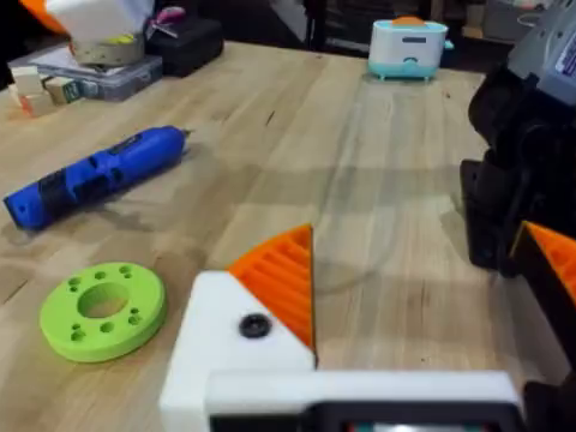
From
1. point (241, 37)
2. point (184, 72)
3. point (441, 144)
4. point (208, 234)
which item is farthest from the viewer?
point (241, 37)

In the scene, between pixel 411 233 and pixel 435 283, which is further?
pixel 411 233

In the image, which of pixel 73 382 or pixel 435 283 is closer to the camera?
pixel 73 382

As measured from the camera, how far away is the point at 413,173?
54.3 centimetres

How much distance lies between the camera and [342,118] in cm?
66.7

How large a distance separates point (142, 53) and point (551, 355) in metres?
0.72

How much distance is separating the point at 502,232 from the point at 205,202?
308 millimetres

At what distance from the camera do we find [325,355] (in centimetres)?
32.9

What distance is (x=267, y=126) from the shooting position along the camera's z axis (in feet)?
2.09

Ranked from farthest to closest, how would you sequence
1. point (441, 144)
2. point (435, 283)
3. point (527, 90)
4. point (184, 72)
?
point (184, 72)
point (441, 144)
point (435, 283)
point (527, 90)

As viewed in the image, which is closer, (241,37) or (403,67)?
(403,67)

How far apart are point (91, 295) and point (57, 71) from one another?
48.0cm

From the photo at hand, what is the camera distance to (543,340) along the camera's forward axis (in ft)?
1.12

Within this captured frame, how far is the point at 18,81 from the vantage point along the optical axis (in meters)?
0.61

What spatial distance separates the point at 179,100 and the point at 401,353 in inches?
21.00

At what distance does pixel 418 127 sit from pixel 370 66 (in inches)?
8.75

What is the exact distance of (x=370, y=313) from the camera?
0.36 metres

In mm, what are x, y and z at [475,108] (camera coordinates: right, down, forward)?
(177, -101, 403)

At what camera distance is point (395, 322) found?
35.5cm

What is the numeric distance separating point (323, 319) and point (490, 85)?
0.26 m

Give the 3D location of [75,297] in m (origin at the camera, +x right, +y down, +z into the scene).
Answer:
(-0.164, 0.063, 0.346)

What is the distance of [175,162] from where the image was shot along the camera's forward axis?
548 millimetres

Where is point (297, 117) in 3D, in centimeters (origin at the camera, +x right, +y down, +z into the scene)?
(1.4, -15.0, 66.5)
